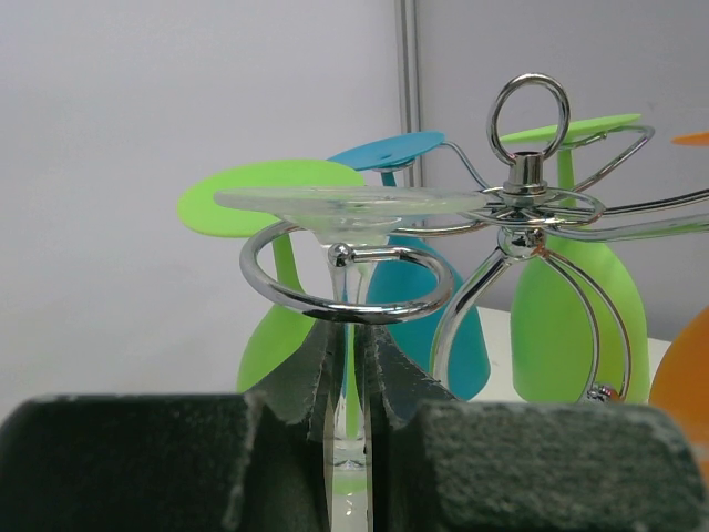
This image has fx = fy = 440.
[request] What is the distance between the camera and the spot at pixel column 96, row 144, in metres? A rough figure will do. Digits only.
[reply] 0.38
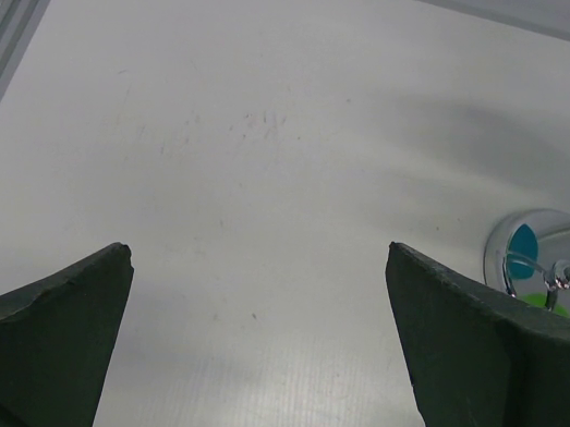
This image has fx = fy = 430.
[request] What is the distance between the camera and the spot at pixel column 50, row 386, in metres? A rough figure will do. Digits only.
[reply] 0.09
